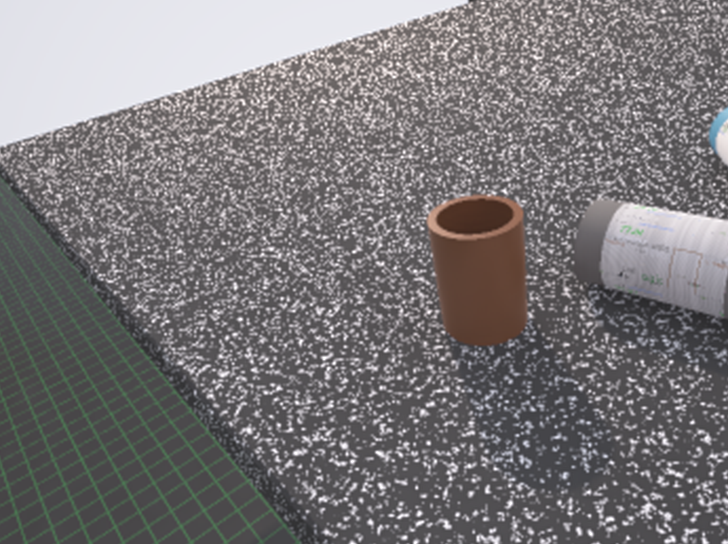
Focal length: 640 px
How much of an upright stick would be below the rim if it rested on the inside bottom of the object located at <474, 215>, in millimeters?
roughly 59 mm
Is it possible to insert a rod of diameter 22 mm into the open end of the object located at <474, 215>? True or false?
true
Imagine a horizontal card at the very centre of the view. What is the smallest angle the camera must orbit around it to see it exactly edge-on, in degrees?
roughly 31°
